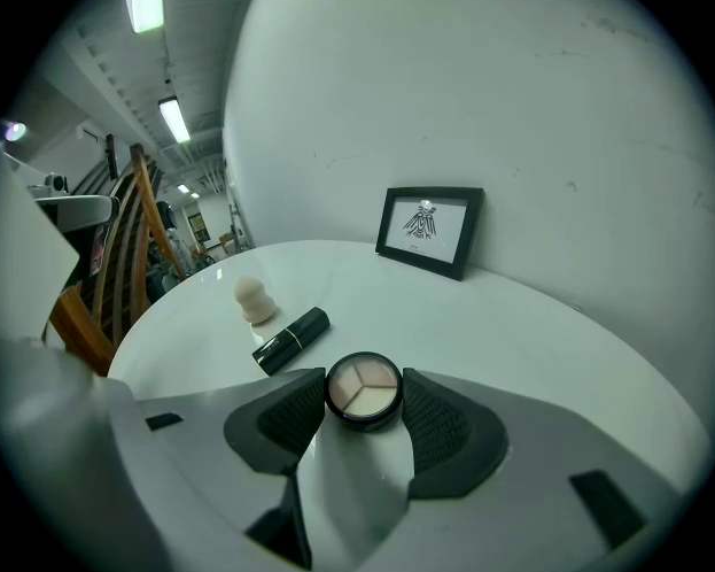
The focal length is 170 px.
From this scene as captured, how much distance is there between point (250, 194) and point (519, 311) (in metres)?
1.812

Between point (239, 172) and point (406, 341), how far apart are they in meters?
2.204

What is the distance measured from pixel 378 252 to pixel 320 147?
0.320 metres

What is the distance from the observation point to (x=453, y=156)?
174 mm

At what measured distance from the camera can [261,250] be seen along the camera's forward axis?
473 mm

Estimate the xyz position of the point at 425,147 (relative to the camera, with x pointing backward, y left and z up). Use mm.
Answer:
(-195, -93, 193)

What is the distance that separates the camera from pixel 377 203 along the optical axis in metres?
0.314

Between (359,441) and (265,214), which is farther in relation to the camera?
(265,214)

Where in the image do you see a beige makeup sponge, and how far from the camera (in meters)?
(254, 299), 0.177 meters

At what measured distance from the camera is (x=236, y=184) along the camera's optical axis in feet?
6.005

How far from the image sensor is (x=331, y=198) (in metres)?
0.423

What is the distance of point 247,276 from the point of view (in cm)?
32.8

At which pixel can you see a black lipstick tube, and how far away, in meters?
(289, 338), 0.141 meters

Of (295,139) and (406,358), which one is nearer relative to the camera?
(406,358)

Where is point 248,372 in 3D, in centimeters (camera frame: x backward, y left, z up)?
(-13.5, 10.0, -7.9)

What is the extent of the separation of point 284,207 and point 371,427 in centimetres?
87.3

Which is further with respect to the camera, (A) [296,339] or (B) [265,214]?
(B) [265,214]

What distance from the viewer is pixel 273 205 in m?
0.860

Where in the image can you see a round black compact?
(363, 392)

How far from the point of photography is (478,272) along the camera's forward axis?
208mm
